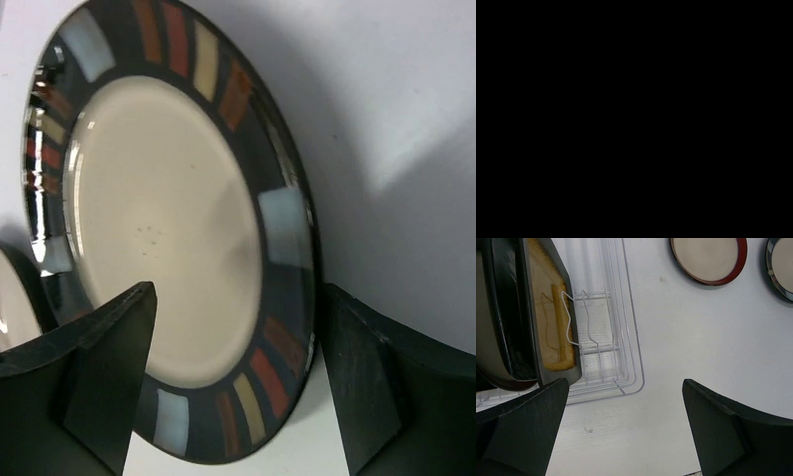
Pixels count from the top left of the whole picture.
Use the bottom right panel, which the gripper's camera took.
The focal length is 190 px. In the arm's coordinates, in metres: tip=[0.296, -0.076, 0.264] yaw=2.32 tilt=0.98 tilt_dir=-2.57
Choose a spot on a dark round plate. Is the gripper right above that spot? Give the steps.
Dark round plate: at (504, 337)
Going straight down, the gripper lands at: (598, 377)
Error right in the image ≈ -0.098 m
Error up in the image ≈ 0.036 m
Image right, in the arm's axes = (cos(yaw), sin(yaw)) = (cos(2.32), sin(2.32)) = (-0.681, 0.732)
Image up, in the arm's axes = (-sin(yaw), cos(yaw)) = (-0.732, -0.681)
Move = error right * image right + error up * image up = -0.098 * (-0.681, 0.732) + 0.036 * (-0.732, -0.681) = (0.040, -0.096) m
New position = tip + move = (0.296, -0.076) + (0.040, -0.096) = (0.336, -0.172) m
Length of the move = sqrt(0.040^2 + (-0.096)^2) = 0.104 m
Lined up (within 0.02 m)? 0.104 >= 0.02, so no
